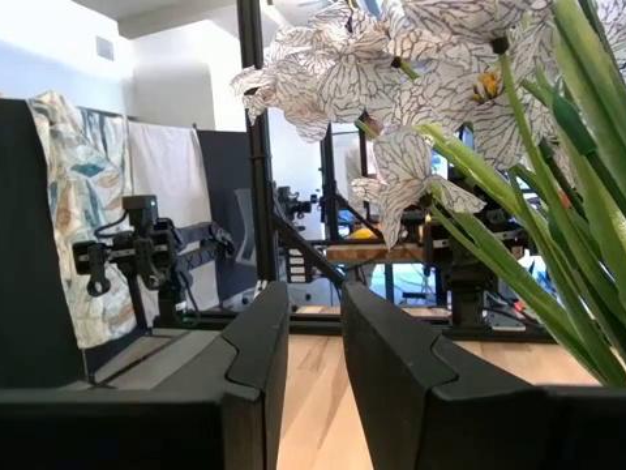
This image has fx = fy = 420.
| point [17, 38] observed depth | 282.6 cm |
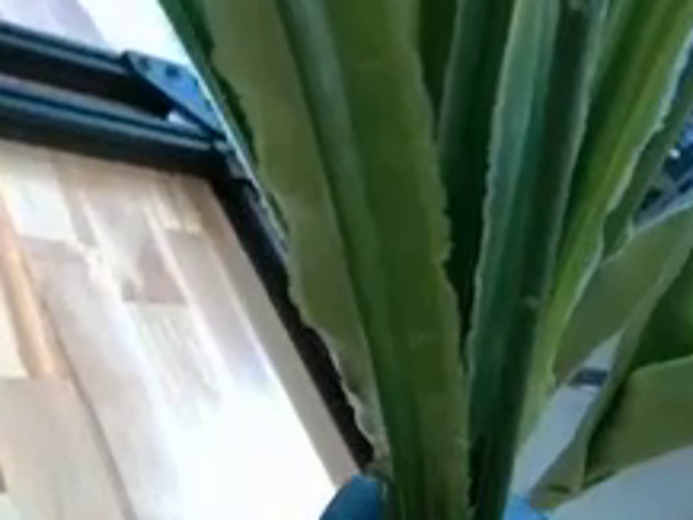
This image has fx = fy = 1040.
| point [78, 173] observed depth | 53.2 cm |
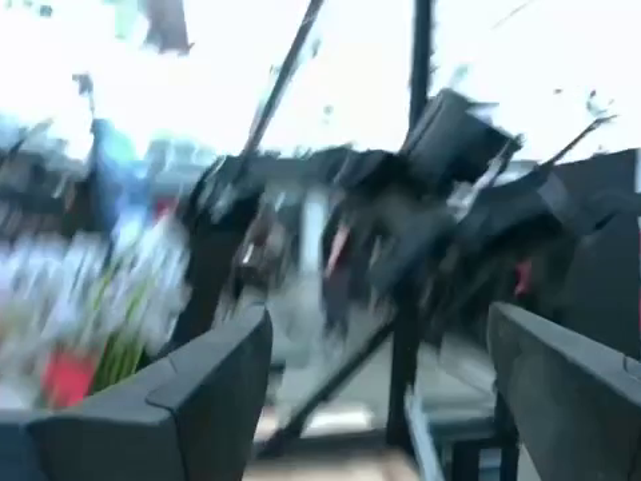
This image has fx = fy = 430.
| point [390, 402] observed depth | 71.9 cm |
